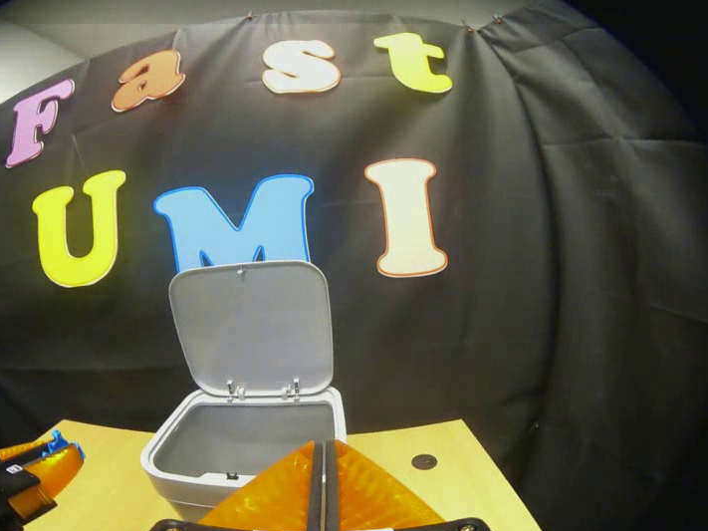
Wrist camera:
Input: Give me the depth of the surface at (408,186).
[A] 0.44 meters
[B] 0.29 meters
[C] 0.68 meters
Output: C
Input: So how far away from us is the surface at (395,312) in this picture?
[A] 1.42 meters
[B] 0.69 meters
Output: B
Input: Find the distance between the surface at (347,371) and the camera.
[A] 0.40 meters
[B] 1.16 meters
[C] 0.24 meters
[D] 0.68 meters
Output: D
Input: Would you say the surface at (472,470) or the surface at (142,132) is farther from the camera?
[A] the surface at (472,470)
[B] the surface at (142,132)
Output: B
